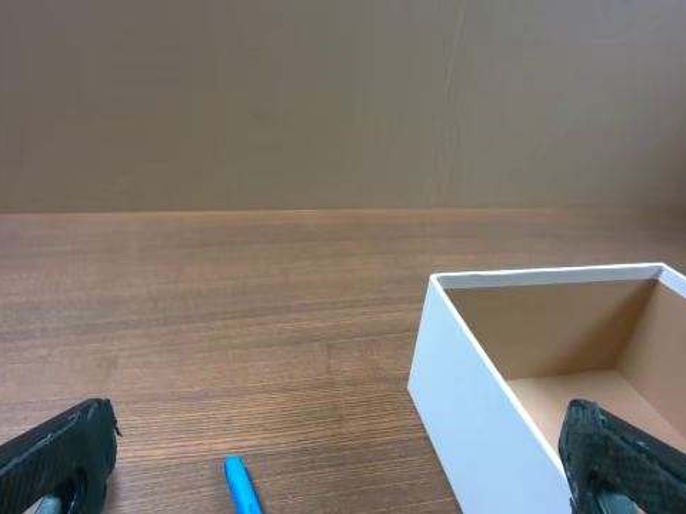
distance camera the point at <86, 114>
Answer: 20.4 inches
In three-dimensional space, how far apart are the point at <659, 40> and the point at <86, 114>?
Answer: 28.2 inches
I'd like the distance from the camera to the point at <40, 261>.
Answer: 18.4 inches
camera distance: the point at <117, 471> less than the point at <659, 40>? (Y/N)
Answer: Y
Has the point at <270, 301> got more than 41 inches of space between it and the camera? (Y/N)
Answer: N
How far is the point at <402, 441> from where the picture was taken?
Answer: 12.1 inches
Need depth of the point at <225, 143> from the camera.
Answer: 22.2 inches
